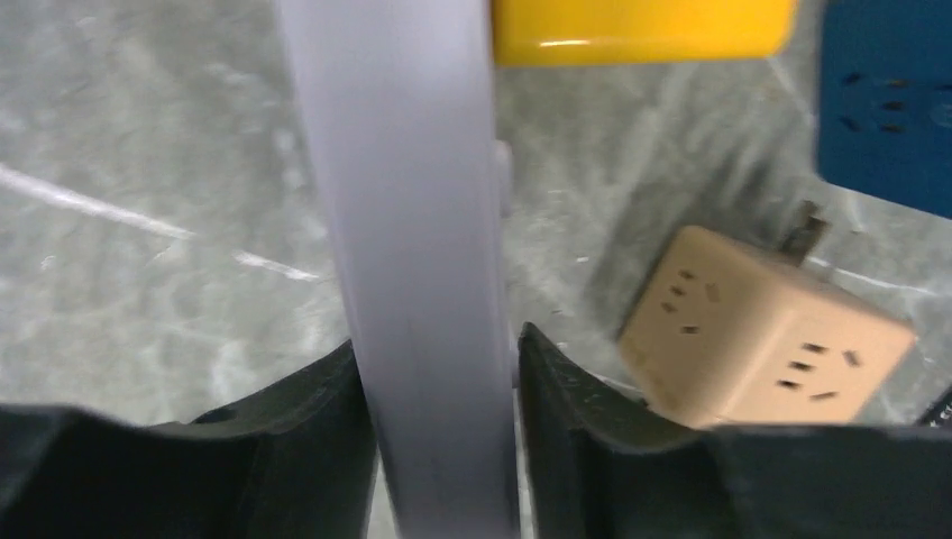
Question: Robot, how far forward along the tool axis is the blue cube socket from your fingertips? Tell me briefly.
Answer: About 4.0 cm.

Question: In the direction the fingers point, how far is the yellow cube ahead of the jaws? Answer in a sentence.
Answer: It's 1.0 cm.

Question: I'd like the distance from the camera to the beige cube plug adapter. Tell me briefly.
Answer: Around 13.2 cm.

Question: Which way must you shift to be aligned with the yellow cube: left or right? Answer in a sentence.
Answer: The answer is right.

